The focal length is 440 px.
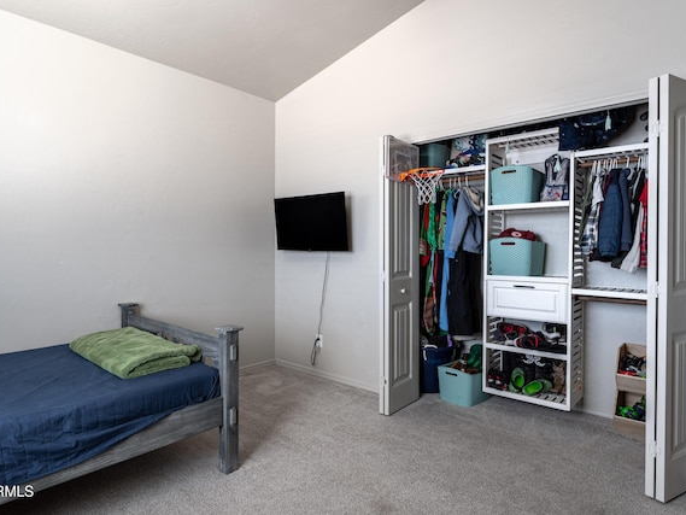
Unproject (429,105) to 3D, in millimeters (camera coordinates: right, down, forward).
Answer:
(666, -1169, 3441)

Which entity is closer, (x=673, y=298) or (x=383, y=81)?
(x=673, y=298)

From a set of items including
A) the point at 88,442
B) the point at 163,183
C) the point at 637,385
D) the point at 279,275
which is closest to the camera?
the point at 88,442

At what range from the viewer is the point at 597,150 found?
292 cm

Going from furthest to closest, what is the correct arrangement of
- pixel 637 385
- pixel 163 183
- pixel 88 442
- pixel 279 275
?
1. pixel 279 275
2. pixel 163 183
3. pixel 637 385
4. pixel 88 442

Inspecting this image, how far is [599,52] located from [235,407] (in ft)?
9.78

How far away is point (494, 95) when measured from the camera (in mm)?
3127

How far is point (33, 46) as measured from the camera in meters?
2.88

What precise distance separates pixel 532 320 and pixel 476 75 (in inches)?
70.9

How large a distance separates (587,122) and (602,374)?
176cm

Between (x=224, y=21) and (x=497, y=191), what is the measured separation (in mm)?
2318

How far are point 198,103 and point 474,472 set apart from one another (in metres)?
3.48

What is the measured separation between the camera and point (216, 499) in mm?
2136

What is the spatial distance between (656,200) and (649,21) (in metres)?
1.17

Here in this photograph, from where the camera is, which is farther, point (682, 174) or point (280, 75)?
point (280, 75)

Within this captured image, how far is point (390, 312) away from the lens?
325 cm

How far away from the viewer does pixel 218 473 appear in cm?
239

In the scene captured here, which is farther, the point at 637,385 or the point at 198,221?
the point at 198,221

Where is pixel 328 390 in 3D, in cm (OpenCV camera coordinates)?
(-13, 114, 381)

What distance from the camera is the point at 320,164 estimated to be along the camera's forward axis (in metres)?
4.16

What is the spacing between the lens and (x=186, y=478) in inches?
92.1

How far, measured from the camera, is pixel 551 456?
2623 millimetres

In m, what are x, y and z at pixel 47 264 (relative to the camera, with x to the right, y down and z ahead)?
(-2.00, 0.05, 2.97)
